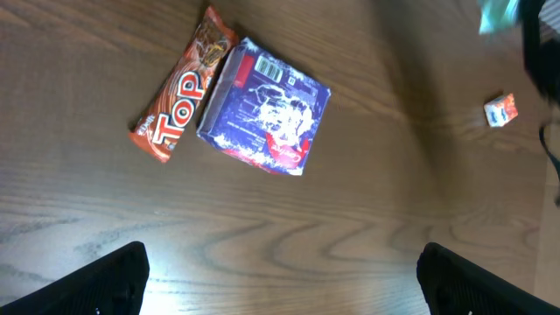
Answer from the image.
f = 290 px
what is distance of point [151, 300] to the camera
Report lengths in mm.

328 millimeters.

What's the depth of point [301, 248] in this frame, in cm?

41.7 centimeters.

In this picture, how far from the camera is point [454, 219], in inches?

22.9 inches.

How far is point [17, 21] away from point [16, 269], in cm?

23.5 centimeters.

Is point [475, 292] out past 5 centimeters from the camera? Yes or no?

Yes.

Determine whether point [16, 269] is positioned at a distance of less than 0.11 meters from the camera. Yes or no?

No.

